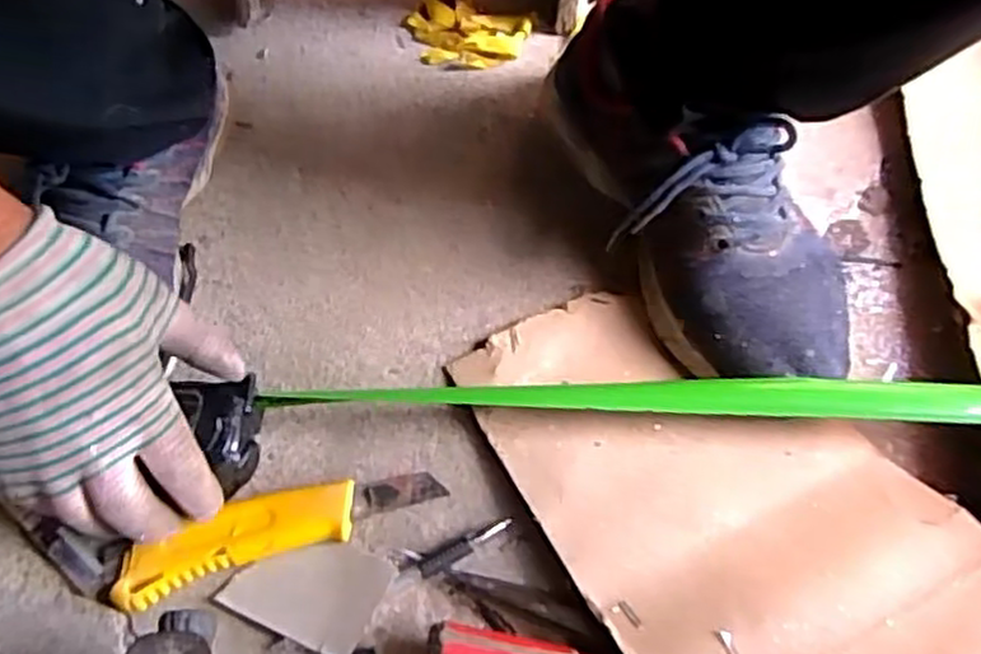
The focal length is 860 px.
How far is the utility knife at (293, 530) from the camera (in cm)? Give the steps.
Edges: (106, 598), (441, 482)
Real size across the line of sight ≈ 18.5 cm
Size in pixels = √((441 - 106)² + (598 - 482)²) = 355 px
Depth = focal length · real size / size in pixels = 860 · 18.5 / 355 = 44.8 cm
